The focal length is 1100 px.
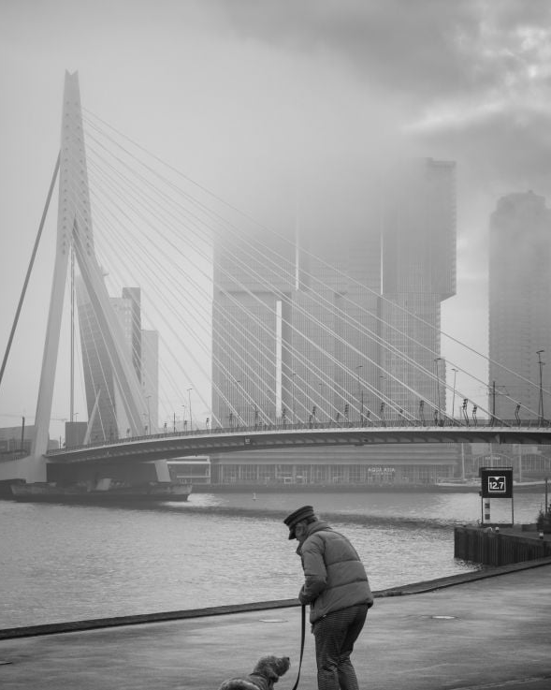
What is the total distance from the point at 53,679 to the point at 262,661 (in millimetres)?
3447

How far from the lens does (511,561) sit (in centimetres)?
4203

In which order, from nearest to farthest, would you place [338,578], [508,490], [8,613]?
[338,578] → [8,613] → [508,490]

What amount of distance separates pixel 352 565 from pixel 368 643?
462 cm

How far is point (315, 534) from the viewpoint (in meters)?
8.10

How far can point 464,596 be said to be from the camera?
17500 millimetres

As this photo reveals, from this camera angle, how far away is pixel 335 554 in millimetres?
8015

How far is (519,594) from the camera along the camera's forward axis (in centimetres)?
1746

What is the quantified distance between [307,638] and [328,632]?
561 centimetres

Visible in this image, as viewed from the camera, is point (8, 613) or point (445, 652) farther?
point (8, 613)

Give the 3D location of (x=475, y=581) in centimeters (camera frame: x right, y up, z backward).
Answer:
(362, -429, -1996)

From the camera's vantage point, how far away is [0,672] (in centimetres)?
1077

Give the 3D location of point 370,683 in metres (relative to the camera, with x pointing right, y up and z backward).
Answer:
(0.85, -3.03, -9.84)

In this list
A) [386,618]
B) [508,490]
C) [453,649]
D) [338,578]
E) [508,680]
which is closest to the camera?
[338,578]

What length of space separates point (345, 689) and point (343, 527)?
2564 inches

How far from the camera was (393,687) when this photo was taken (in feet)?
31.6

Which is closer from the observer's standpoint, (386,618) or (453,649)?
(453,649)

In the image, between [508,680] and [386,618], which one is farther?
[386,618]

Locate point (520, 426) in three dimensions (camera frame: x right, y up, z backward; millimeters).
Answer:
(17767, -5921, -80255)

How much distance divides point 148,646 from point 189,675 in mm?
2207

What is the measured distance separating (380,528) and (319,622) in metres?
64.2

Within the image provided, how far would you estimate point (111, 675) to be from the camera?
10.5 m

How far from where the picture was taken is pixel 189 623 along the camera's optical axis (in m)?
14.8
